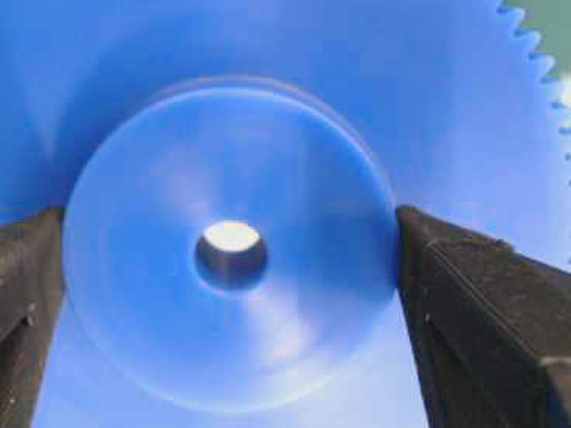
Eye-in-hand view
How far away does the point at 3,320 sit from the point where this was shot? 0.124 meters
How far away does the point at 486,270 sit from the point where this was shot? 0.129 meters
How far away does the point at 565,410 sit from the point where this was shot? 0.090 meters
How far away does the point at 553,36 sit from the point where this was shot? 0.267 meters
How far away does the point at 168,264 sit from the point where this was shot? 0.155 meters
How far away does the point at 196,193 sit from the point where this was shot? 0.152 meters
